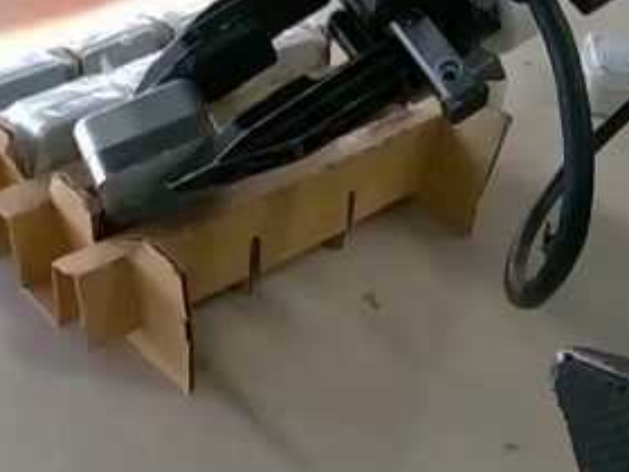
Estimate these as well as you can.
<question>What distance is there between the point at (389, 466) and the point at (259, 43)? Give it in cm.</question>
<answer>14 cm</answer>
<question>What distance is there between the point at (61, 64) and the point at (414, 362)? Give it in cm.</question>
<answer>16 cm</answer>
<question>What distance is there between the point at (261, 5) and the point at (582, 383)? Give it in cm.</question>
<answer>21 cm</answer>
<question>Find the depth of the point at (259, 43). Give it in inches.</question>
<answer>11 in</answer>
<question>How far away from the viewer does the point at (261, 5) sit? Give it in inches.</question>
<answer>11 in</answer>
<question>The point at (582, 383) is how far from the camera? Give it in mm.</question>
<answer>99 mm</answer>
